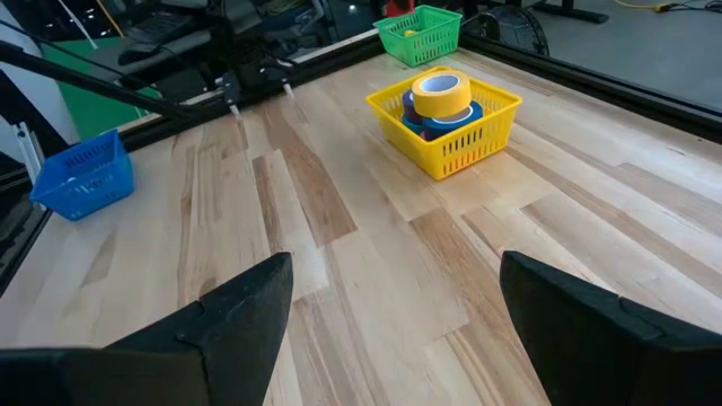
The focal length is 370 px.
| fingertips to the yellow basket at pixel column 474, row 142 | 28.1 centimetres |
